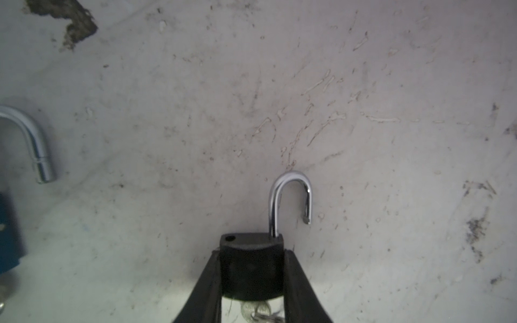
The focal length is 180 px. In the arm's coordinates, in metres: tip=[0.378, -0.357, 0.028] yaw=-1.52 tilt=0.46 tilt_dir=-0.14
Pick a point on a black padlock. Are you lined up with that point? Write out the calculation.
Black padlock: at (251, 268)
Spot straight below the gripper: (252, 264)
Error right in the picture ≈ -0.001 m
Error up in the picture ≈ 0.002 m
Picture right, in the arm's axes = (cos(yaw), sin(yaw)) = (cos(-1.52), sin(-1.52)) = (0.051, -0.999)
Picture up, in the arm's axes = (-sin(yaw), cos(yaw)) = (0.999, 0.051)
Move = error right × picture right + error up × picture up = -0.001 × (0.051, -0.999) + 0.002 × (0.999, 0.051) = (0.002, 0.001) m
Goal = tip + move = (0.378, -0.357) + (0.002, 0.001) = (0.380, -0.356) m
Distance to move = √(0.002² + 0.001²) = 0.002 m
Lined up (within 0.02 m)? 0.002 < 0.02, so yes
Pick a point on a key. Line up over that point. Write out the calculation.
Key: at (256, 310)
Spot straight below the gripper: (252, 264)
Error right in the picture ≈ 0.003 m
Error up in the picture ≈ -0.025 m
Picture right, in the arm's axes = (cos(yaw), sin(yaw)) = (cos(-1.52), sin(-1.52)) = (0.051, -0.999)
Picture up, in the arm's axes = (-sin(yaw), cos(yaw)) = (0.999, 0.051)
Move = error right × picture right + error up × picture up = 0.003 × (0.051, -0.999) + (-0.025) × (0.999, 0.051) = (-0.025, -0.004) m
Goal = tip + move = (0.378, -0.357) + (-0.025, -0.004) = (0.353, -0.361) m
Distance to move = √((-0.025)² + (-0.004)²) = 0.025 m
Lined up before the move (within 0.02 m)? 0.025 ≥ 0.02, so no
